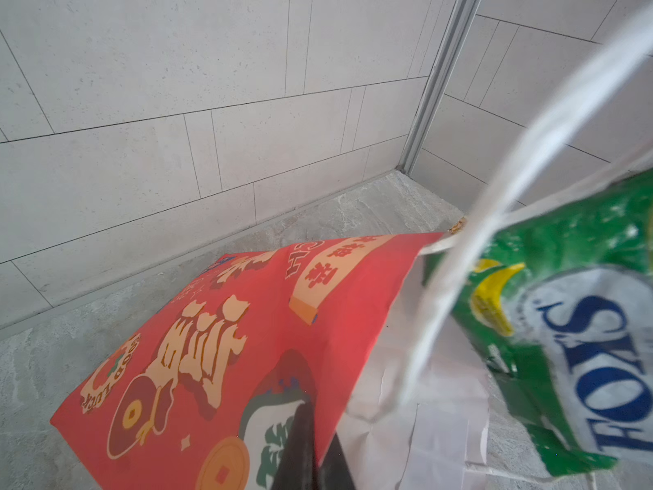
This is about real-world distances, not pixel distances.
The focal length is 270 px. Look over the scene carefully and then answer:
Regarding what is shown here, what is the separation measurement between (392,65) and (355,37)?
130mm

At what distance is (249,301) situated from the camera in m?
0.14

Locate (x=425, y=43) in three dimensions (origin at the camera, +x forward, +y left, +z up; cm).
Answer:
(60.2, -20.6, 39.6)

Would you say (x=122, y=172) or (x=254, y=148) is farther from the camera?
(x=254, y=148)

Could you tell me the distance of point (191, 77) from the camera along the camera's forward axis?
1.122 feet

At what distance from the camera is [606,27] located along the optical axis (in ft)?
1.61

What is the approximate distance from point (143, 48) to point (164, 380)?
33.2cm

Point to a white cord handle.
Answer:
(523, 170)

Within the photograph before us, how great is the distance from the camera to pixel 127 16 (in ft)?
0.90

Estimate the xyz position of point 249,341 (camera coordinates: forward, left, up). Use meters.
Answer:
(0.124, 0.036, -0.042)

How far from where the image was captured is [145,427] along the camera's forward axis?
13.5 centimetres

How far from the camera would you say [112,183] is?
34.5cm

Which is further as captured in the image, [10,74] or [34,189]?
[34,189]

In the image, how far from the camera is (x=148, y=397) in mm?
147

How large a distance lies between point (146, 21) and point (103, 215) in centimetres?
22.7

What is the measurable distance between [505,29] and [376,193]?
38.6cm

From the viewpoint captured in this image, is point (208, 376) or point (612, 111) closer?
point (208, 376)

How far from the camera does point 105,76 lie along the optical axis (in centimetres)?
28.8
